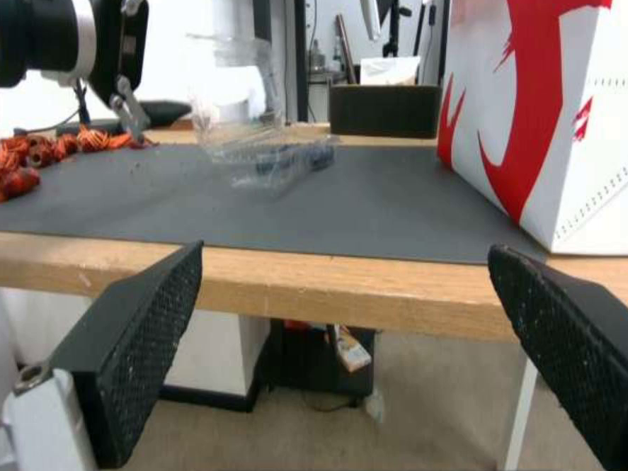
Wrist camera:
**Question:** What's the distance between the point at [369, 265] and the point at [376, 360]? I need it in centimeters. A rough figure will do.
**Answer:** 118 centimetres.

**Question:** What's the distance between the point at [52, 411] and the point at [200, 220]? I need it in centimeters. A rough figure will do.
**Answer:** 30 centimetres.

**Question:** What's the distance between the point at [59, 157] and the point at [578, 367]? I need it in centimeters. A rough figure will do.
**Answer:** 73 centimetres.

